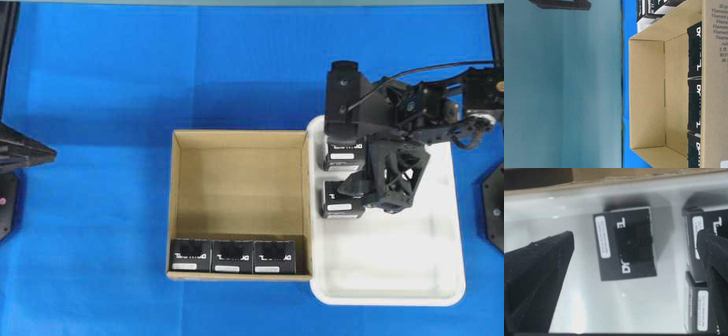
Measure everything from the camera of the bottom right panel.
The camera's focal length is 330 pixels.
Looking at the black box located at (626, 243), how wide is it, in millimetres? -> The black box located at (626, 243): about 45 mm.
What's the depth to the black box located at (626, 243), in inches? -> It's about 10.4 in away.
